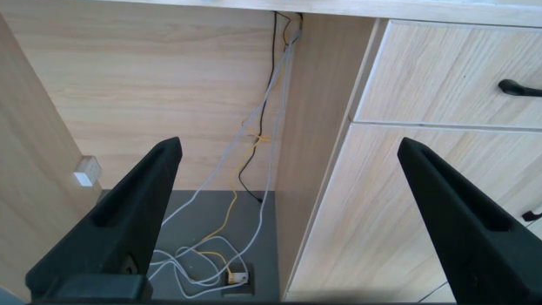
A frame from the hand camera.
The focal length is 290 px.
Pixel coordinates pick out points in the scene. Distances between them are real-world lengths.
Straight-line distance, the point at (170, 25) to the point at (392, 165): sixty centimetres.
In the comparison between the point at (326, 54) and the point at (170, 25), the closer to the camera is the point at (326, 54).
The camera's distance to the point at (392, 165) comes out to forty-one centimetres.
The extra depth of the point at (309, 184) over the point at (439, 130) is fourteen centimetres.
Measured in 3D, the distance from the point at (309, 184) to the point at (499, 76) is thirty-two centimetres.
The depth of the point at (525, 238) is eight centimetres.
